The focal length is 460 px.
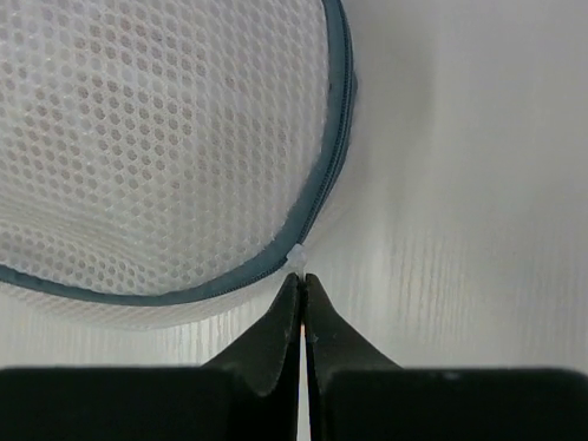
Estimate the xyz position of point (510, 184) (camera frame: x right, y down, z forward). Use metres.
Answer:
(0.110, -0.018, 0.230)

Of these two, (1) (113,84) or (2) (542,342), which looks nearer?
(1) (113,84)

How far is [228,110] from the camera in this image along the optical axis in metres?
0.132

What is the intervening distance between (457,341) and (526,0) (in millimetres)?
177

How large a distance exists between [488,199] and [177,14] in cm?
17.4

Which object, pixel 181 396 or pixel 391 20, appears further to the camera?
pixel 391 20

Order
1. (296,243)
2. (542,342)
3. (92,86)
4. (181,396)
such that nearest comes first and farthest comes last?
1. (181,396)
2. (92,86)
3. (296,243)
4. (542,342)

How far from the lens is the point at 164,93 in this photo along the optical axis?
0.128 metres

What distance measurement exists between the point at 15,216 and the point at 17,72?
0.043 meters

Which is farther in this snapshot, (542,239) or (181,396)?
(542,239)

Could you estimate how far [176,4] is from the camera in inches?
4.96

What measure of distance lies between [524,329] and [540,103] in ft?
0.376

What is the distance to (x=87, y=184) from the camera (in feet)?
0.437

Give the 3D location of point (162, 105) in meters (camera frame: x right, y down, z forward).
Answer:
(-0.036, -0.032, 0.128)

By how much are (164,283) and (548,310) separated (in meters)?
0.189

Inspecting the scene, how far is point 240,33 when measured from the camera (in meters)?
0.131

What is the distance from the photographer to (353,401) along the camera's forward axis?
3.4 centimetres

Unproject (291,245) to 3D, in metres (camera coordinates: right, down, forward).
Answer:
(-0.001, 0.008, 0.144)

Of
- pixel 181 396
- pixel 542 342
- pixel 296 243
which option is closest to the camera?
pixel 181 396

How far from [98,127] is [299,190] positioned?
0.060 meters

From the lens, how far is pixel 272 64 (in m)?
0.134

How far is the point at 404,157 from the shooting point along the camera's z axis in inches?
9.35

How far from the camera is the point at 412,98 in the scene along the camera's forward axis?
237mm
